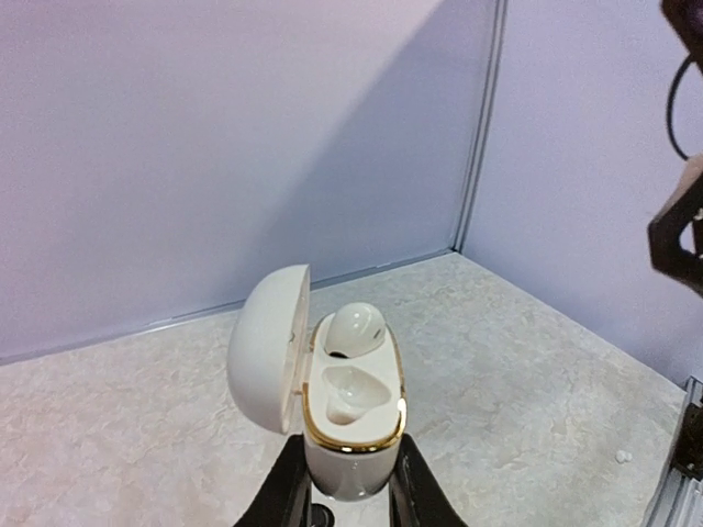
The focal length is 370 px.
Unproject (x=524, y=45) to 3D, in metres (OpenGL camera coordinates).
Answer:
(0.438, 0.528, -0.756)

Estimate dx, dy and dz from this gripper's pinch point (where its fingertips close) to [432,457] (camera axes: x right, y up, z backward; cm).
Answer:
(10.6, -20.0, -32.9)

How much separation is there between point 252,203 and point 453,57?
0.57m

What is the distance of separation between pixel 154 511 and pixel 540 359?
25.56 inches

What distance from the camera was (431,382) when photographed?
54.9 cm

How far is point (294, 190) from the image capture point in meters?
0.68

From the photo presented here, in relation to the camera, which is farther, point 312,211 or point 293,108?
point 312,211

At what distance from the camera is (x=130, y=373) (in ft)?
1.57

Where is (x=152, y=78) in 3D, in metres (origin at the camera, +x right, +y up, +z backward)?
(-0.283, 0.259, -0.447)

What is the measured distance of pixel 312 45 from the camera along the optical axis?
568 millimetres

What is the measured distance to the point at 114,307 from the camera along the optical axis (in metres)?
0.55

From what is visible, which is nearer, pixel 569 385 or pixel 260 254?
pixel 569 385

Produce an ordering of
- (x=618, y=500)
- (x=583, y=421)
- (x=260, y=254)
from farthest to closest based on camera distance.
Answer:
1. (x=260, y=254)
2. (x=583, y=421)
3. (x=618, y=500)

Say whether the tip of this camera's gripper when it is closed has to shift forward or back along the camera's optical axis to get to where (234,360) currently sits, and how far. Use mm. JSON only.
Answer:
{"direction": "back", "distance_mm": 18}

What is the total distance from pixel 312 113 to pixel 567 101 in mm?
584

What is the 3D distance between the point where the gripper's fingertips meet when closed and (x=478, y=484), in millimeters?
403

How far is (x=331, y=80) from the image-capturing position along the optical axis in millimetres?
621

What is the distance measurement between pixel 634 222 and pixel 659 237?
76.6 centimetres

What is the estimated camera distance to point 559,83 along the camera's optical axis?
0.71 metres

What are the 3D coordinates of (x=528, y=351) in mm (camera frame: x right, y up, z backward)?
(339, -176, -632)

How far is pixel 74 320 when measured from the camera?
0.51 meters

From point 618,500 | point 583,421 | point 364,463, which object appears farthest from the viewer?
point 583,421

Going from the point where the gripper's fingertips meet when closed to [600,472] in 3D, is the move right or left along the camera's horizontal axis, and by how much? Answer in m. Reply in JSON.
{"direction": "right", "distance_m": 0.354}

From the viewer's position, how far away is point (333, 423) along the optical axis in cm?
7.2

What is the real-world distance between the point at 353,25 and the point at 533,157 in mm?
531

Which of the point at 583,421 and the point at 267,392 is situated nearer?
the point at 267,392

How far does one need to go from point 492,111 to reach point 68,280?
1.01 m
